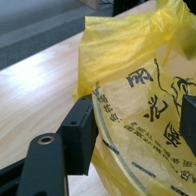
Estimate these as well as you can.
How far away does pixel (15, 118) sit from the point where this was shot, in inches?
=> The range from the camera to pixel (15, 118) is 10.6 in.
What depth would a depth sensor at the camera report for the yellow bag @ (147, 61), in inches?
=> The depth of the yellow bag @ (147, 61) is 4.4 in.
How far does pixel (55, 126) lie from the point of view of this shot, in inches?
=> Pixel (55, 126) sits 10.1 in from the camera.
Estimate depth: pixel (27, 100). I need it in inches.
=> Pixel (27, 100) is at a depth of 11.4 in.
